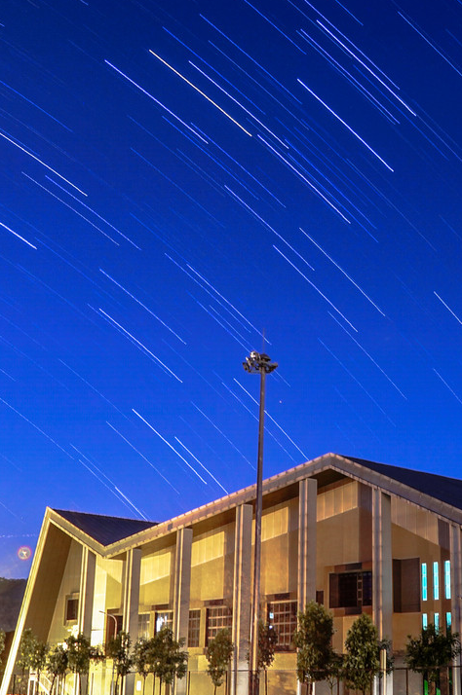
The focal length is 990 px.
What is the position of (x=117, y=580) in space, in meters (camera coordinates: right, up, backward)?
(-8.71, -18.53, -78.31)

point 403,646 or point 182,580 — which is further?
point 182,580

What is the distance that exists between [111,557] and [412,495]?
103 feet

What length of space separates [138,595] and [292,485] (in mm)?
19200

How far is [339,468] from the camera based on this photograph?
2309 inches

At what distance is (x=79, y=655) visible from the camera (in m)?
75.2

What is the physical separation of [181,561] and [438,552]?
22403 millimetres

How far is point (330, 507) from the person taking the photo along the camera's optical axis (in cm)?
6005

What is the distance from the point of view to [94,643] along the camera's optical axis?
7824 centimetres

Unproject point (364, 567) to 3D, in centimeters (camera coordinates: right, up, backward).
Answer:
(774, -1305, -5683)

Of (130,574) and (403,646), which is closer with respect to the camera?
(403,646)

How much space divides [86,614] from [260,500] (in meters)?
30.9

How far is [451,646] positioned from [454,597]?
9.69ft

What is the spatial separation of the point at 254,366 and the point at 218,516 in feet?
44.9

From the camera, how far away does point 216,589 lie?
6790 centimetres

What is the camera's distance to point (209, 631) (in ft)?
222

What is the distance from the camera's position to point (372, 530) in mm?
56318

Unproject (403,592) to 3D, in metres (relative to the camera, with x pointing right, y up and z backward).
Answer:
(9.61, -13.91, -54.41)

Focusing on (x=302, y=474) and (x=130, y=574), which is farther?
(x=130, y=574)

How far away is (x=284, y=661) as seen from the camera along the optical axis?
60888mm

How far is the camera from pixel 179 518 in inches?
2774
